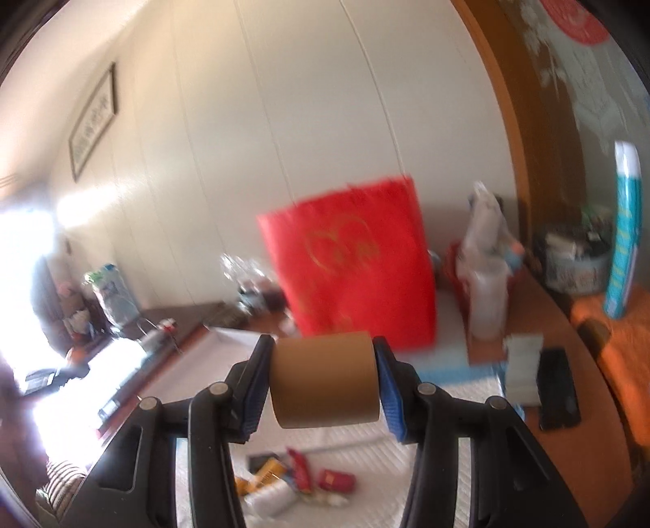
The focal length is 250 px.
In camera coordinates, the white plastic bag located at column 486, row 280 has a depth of 32.8 centimeters.
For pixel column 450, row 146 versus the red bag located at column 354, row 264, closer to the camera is the red bag located at column 354, row 264.
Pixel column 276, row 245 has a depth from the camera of 41.4 centimeters.
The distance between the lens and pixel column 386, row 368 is 9.0 centimeters.
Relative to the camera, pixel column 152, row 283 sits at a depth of 136.1 centimeters.
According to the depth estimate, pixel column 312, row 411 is 9.4 centimeters from the camera.
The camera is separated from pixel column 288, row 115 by 72.3 centimeters.
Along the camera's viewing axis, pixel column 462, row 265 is 46.4 centimeters out.
